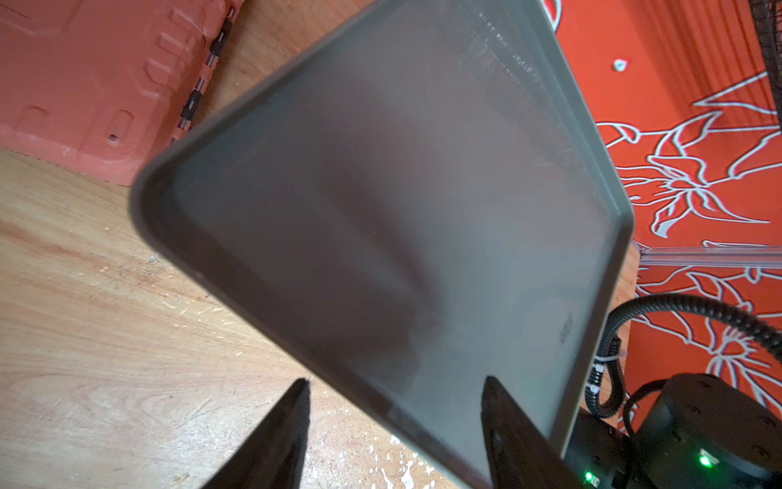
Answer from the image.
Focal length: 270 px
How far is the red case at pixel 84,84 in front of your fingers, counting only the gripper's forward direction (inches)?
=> Something like 5.1 in.
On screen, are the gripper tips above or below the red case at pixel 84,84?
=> The gripper tips appear below the red case at pixel 84,84 in the camera image.
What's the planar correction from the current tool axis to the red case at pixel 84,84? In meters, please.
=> Shift 0.192 m left and 0.091 m up.
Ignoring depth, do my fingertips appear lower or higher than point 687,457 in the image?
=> The fingertips are higher in the image.
